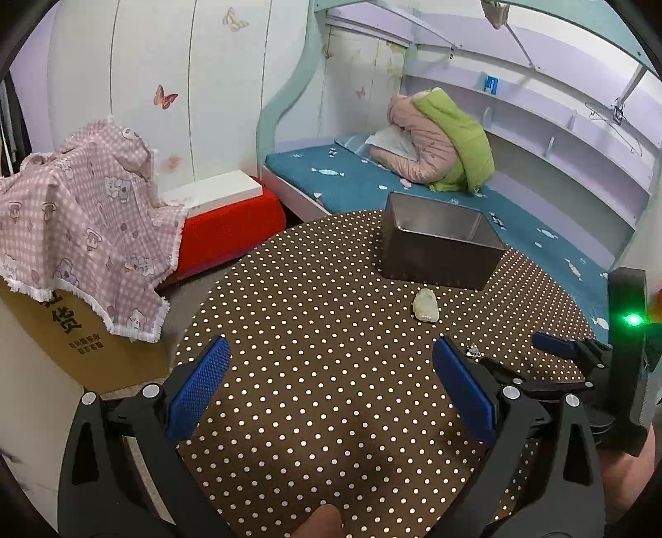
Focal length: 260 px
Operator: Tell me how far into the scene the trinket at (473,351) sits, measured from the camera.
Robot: I'd estimate 22.1 cm.
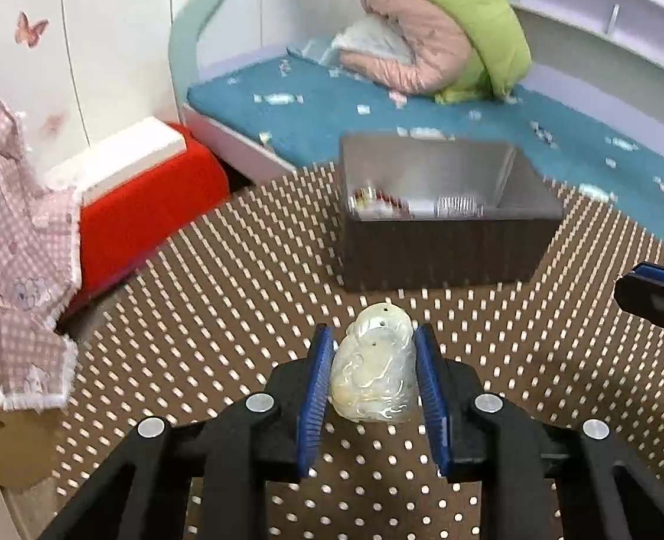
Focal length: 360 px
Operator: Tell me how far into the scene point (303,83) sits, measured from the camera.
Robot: I'd estimate 121.0 cm.
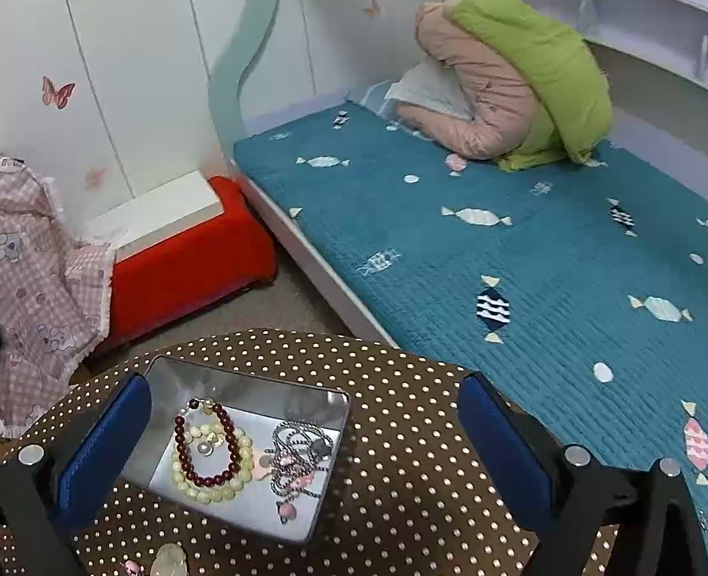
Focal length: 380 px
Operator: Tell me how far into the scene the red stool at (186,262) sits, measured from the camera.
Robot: I'd estimate 111.9 cm.
